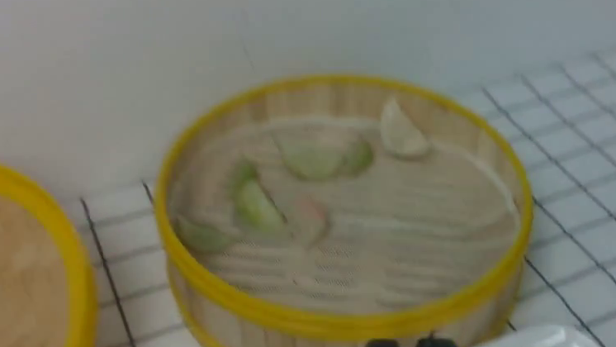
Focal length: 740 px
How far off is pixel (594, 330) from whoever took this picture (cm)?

53.4

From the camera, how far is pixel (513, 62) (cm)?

71.4

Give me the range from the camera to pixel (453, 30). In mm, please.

662

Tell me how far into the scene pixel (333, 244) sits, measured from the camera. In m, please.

0.553

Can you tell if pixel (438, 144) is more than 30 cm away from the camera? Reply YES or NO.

YES

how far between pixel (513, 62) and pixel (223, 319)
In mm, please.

407

